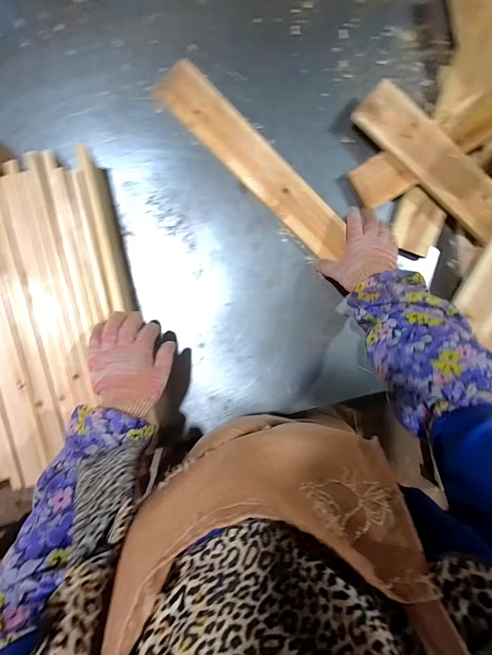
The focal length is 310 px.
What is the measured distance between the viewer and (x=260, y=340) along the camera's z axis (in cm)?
59.2

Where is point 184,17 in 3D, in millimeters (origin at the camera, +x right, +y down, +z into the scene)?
(-103, -525, 531)

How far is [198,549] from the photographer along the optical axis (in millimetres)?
214

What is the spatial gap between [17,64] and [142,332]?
19.68 inches

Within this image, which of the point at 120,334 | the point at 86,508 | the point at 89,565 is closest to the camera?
the point at 89,565

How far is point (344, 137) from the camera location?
0.573 metres

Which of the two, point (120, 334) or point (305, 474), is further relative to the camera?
point (120, 334)

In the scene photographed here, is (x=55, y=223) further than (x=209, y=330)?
No

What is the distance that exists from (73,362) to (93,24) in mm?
564

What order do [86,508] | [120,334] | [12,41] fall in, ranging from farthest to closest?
1. [12,41]
2. [120,334]
3. [86,508]

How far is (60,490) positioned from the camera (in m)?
0.342

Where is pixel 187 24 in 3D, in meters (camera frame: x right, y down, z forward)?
(-0.099, -0.515, 0.534)

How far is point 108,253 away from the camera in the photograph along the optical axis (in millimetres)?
481

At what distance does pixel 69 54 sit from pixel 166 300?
43.7 centimetres

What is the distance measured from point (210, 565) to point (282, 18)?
0.776 m

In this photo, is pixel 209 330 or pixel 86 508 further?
pixel 209 330

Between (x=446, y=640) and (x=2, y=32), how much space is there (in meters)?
0.869

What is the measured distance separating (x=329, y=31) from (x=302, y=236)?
1.186 ft

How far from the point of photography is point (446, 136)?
20.92 inches

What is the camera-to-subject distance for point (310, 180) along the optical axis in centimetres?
58.5

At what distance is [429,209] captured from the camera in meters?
0.572

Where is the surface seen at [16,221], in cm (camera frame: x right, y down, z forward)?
(-33.5, -15.6, 45.9)

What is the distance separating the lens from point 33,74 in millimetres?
518
